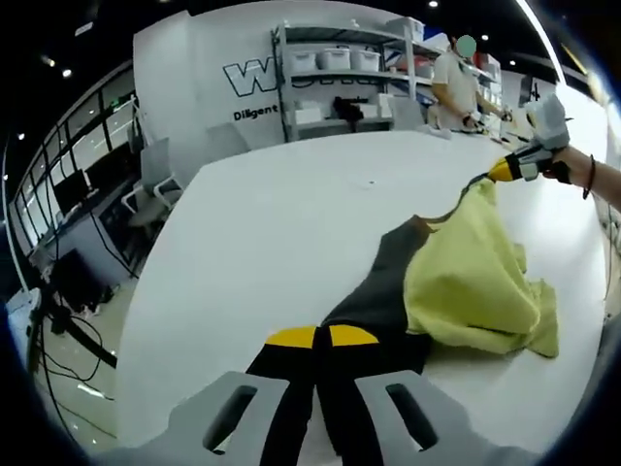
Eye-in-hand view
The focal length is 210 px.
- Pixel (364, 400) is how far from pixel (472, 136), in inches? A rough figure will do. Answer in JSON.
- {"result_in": 65}
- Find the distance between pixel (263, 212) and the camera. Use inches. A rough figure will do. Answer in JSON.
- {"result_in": 15}
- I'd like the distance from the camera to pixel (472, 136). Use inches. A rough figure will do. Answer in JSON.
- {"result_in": 41}
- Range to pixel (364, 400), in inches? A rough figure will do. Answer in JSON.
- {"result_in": 2}
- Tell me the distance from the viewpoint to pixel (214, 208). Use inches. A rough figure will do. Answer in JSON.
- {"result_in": 16}
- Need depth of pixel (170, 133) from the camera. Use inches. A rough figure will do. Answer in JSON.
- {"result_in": 63}
